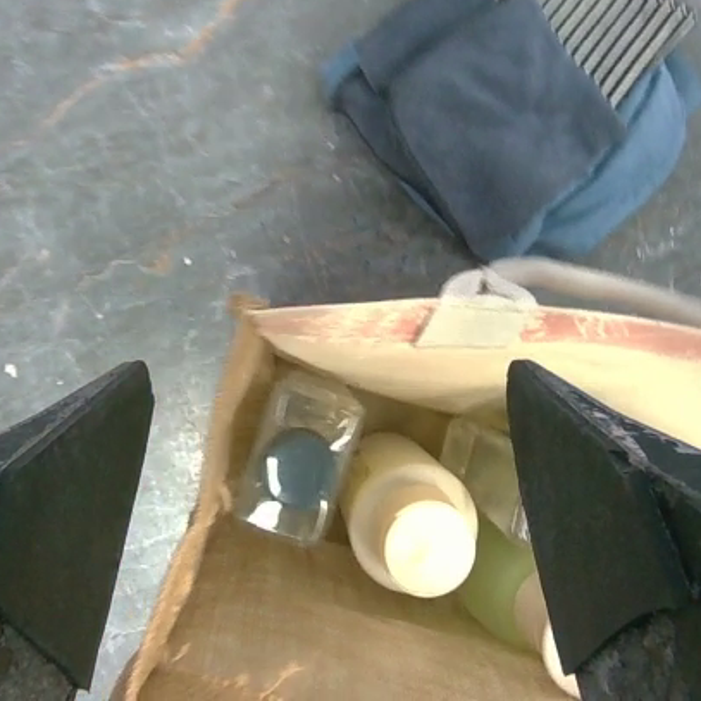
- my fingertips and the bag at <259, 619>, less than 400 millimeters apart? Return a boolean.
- True
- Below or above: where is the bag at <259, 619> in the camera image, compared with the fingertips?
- Below
